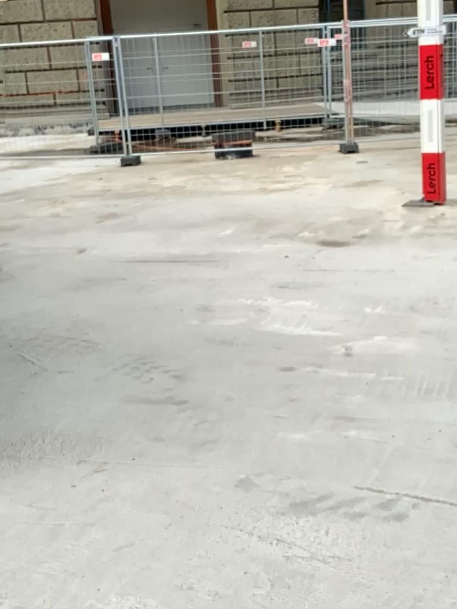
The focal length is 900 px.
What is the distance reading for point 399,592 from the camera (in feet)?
8.09

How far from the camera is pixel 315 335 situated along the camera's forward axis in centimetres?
482

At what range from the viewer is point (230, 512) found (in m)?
2.98

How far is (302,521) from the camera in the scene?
2.89 meters

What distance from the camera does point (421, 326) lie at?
4.86 meters

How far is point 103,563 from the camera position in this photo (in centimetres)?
272

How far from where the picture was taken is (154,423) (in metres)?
3.77

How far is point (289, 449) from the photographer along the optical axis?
343cm

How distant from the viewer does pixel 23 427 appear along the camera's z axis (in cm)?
380
